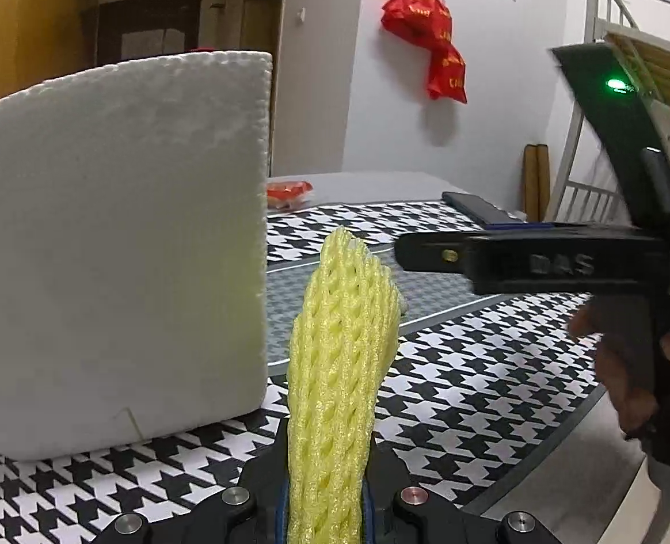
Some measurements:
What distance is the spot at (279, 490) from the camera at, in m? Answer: 0.074
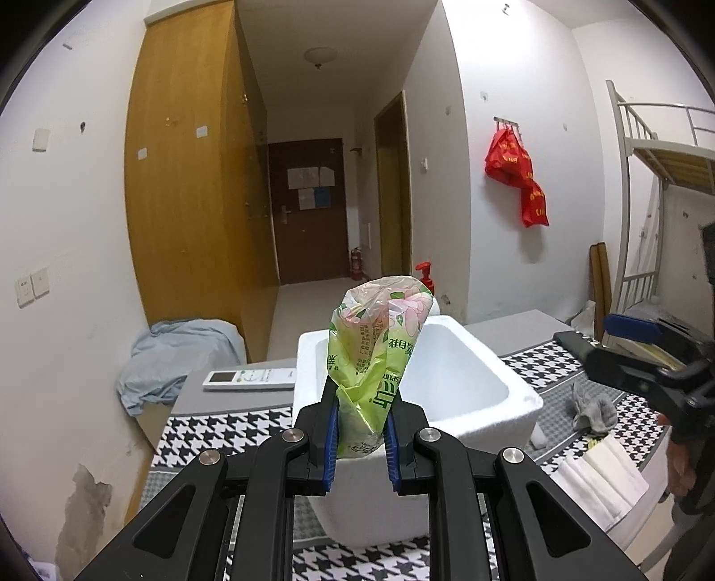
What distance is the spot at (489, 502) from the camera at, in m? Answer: 0.061
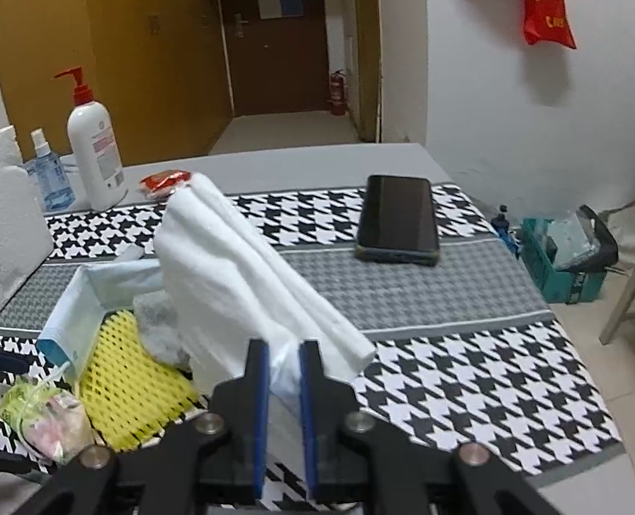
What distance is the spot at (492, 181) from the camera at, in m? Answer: 1.390
